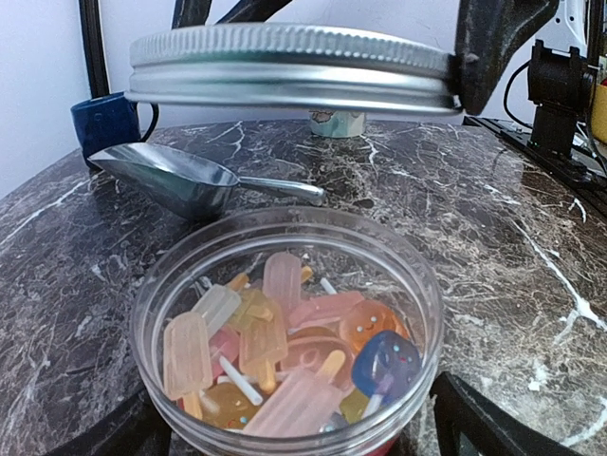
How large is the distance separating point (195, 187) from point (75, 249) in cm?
11.2

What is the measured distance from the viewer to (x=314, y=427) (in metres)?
0.07

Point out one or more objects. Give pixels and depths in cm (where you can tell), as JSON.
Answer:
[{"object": "metal scoop", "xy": [175, 181], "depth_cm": 20.4}, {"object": "small clear round jar", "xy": [417, 286]}, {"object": "blue cup", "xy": [105, 124], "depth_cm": 33.4}, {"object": "candies", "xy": [285, 332], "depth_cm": 9.4}]

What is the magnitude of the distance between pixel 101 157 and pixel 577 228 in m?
0.38

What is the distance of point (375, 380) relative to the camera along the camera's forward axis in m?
0.08

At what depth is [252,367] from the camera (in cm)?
8.3

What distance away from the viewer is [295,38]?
0.128 feet

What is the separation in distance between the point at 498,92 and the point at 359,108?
665 mm

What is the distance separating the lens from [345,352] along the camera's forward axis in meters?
0.09

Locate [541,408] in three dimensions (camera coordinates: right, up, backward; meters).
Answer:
(0.105, -0.076, -0.097)

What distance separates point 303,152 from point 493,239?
0.23 meters

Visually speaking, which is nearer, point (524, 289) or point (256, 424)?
point (256, 424)

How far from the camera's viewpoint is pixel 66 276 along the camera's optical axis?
18.4 cm

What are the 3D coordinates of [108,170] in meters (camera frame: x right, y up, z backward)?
(-0.130, 0.041, -0.197)

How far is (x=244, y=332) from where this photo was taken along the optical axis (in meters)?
0.09

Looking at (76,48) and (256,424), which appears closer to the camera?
(256,424)

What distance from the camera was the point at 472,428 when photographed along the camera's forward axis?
64mm
